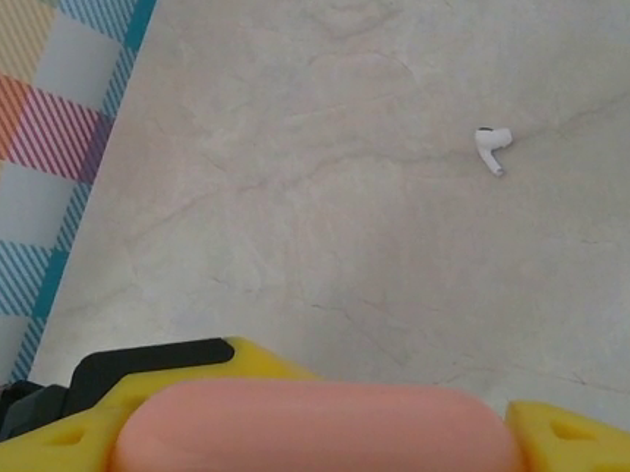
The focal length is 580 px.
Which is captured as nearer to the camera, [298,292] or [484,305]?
[484,305]

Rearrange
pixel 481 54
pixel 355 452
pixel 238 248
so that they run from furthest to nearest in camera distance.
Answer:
pixel 238 248 > pixel 481 54 > pixel 355 452

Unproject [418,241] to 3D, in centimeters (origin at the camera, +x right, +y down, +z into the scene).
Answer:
(7.1, 0.3, 40.0)

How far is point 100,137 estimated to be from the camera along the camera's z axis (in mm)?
698

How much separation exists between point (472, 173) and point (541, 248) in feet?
0.22

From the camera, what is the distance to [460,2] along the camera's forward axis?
0.41 meters

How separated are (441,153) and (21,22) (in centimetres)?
47.2

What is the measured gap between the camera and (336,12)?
0.48 m

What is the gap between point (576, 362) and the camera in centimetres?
33.0

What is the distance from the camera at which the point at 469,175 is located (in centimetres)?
38.7

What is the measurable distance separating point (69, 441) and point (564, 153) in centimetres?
34.1

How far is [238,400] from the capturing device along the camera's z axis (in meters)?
0.08

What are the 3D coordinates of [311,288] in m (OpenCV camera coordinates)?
(-0.003, 0.040, 0.446)

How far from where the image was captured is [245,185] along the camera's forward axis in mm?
506

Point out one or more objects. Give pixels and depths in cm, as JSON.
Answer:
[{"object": "salmon-pink charging case", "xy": [315, 456], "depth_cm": 7.3}, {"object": "white earbud", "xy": [491, 145], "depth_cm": 37.3}]

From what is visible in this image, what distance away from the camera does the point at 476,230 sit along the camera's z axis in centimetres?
37.8

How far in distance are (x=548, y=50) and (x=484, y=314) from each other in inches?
6.91

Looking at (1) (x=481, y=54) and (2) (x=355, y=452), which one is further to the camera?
(1) (x=481, y=54)
